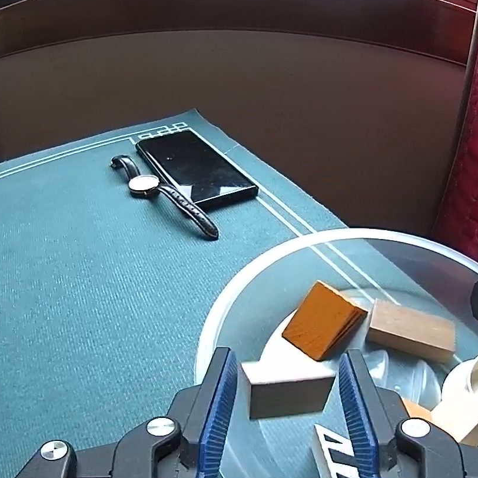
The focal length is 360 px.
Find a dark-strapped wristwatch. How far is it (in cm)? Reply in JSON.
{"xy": [161, 189], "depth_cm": 30.7}
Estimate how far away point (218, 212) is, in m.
0.317
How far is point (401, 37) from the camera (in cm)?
51.4
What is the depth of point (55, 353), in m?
0.190
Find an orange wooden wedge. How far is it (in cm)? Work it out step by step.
Pixel: (322, 321)
Endpoints: (304, 353), (343, 295)
Size in pixels = √((343 - 304)² + (353 - 295)²) = 70 px
Actual size ≈ 4.3 cm
Distance = focal length · actual size / size in pixels = 360 · 4.3 / 70 = 22.1 cm
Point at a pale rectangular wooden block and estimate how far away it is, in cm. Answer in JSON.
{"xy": [287, 391], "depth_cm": 11.7}
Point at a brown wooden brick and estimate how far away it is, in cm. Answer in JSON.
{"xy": [411, 329], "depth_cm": 22.0}
